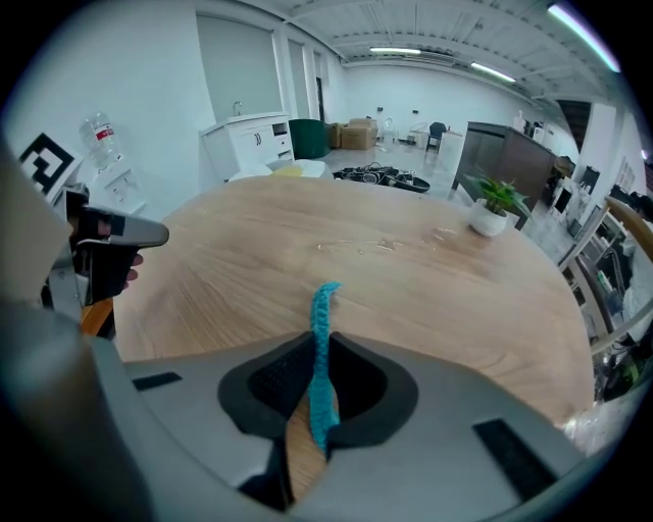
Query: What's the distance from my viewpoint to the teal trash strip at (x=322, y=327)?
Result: 11.1cm
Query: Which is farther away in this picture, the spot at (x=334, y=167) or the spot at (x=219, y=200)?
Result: the spot at (x=334, y=167)
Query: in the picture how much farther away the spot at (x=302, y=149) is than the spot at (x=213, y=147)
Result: 109.6cm
